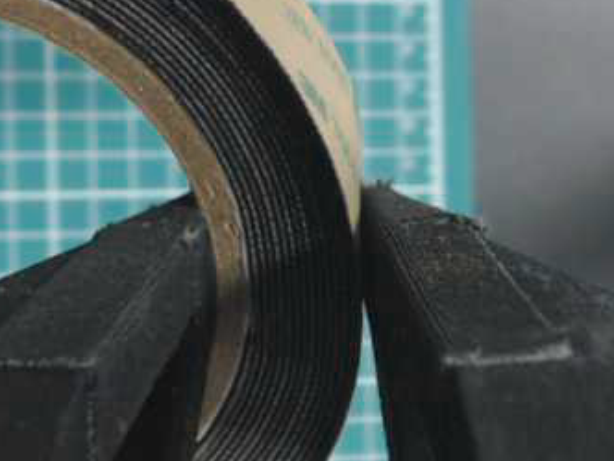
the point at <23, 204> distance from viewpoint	30 centimeters
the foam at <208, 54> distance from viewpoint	12 centimeters
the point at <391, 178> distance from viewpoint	31 centimeters
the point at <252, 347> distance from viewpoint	14 centimeters
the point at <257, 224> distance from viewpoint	13 centimeters
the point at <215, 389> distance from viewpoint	14 centimeters
